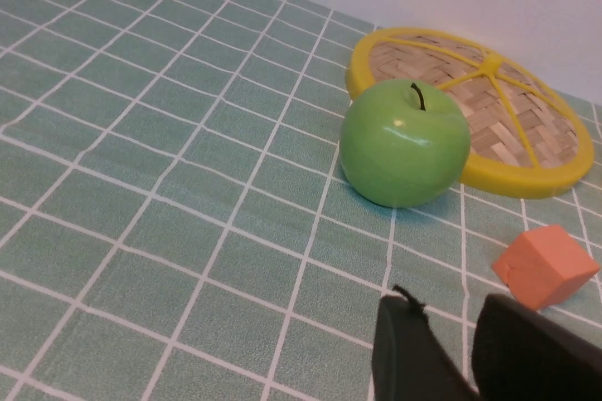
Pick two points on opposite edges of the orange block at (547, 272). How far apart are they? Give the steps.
True size ≈ 4.6 cm
Edges: (515, 240), (571, 296)
Size in the image = √((571 - 515)² + (296 - 240)²) = 79 px
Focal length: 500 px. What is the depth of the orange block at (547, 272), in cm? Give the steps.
Depth = focal length × true size / size in the image = 500 × 4.6 / 79 = 29.1 cm
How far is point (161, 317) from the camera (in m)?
0.235
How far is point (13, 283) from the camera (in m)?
0.228
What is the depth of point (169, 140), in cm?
32.4
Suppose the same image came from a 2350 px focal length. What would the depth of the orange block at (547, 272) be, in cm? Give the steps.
Depth = focal length × true size / size in the image = 2350 × 4.6 / 79 = 136.8 cm
